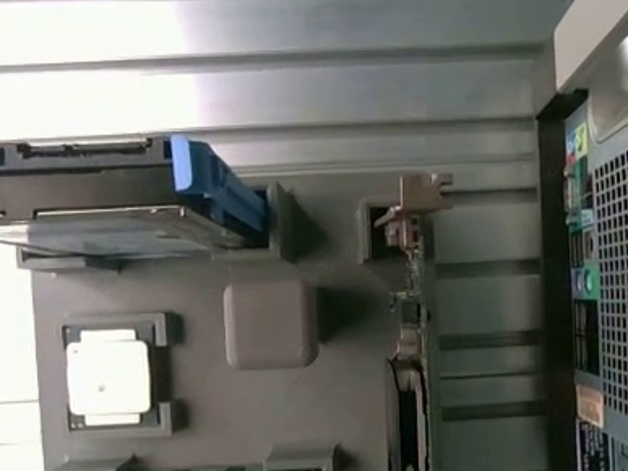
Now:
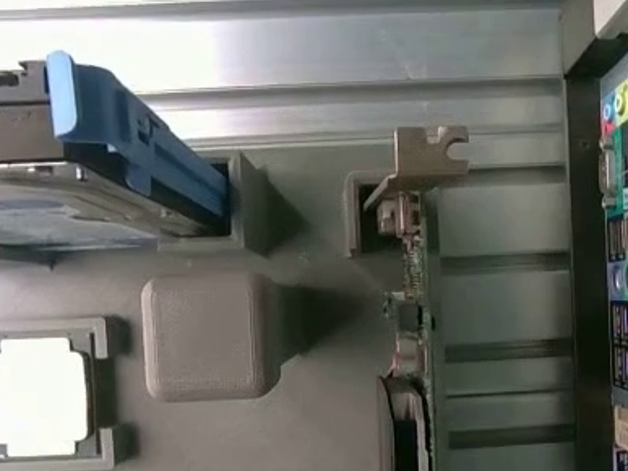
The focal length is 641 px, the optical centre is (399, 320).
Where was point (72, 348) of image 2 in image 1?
[137, 337]
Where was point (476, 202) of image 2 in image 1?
[465, 218]
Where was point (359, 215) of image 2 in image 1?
[370, 231]
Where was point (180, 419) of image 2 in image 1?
[223, 396]
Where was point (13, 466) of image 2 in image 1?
[89, 433]
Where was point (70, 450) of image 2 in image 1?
[135, 420]
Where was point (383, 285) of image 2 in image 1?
[389, 286]
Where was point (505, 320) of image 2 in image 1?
[489, 315]
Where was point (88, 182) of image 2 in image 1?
[186, 217]
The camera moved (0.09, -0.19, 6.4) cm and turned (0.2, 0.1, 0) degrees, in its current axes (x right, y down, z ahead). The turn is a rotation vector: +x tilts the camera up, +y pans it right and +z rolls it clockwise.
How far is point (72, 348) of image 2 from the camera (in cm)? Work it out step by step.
In image 1: (137, 337)
Lens distortion: small
Corrected for the turn = (137, 337) rotated by (-0.2, -0.1, 0) degrees = (136, 339)
Shift in x = 136 - 72 = 64 px
Pixels from centre = 136 - 399 = -263 px
Depth = (focal length * move right - pixels from centre * move ahead) / shift = (641 * 0.09 - (-263) * 6.4) / 64 = (57.69 - (-1683.2)) / 64 = 1740.89 / 64 = 27.2 cm
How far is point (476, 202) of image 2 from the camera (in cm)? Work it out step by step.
In image 1: (465, 218)
Lens distortion: small
Corrected for the turn = (465, 218) rotated by (-0.2, -0.1, 0) degrees = (464, 220)
Shift in y = 220 - 202 = 18 px
Pixels from centre = 220 - 320 = -100 px
Depth = (focal length * move down - pixels from centre * move ahead) / shift = (641 * (-0.19) - (-100) * 6.4) / 18 = (-121.79 - (-640)) / 18 = 518.21 / 18 = 28.8 cm
